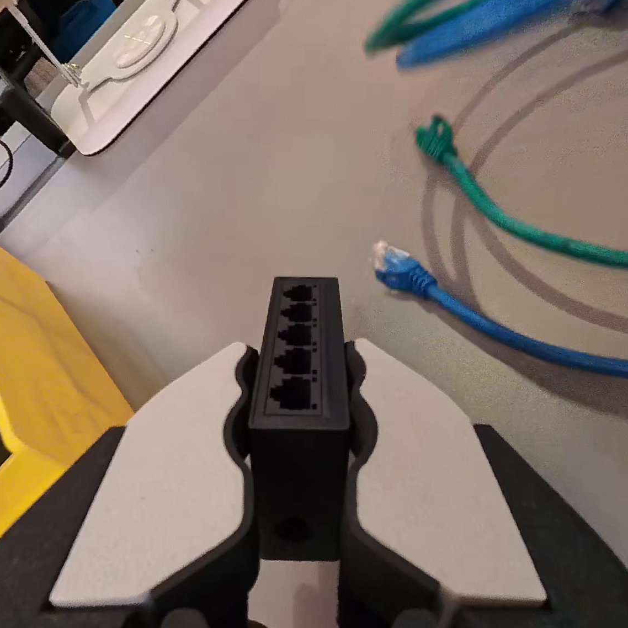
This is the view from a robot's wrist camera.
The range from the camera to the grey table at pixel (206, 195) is 32.2 centimetres.
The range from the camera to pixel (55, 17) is 203.2 centimetres.
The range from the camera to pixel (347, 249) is 24.3 centimetres.
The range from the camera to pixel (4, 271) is 28.1 centimetres.
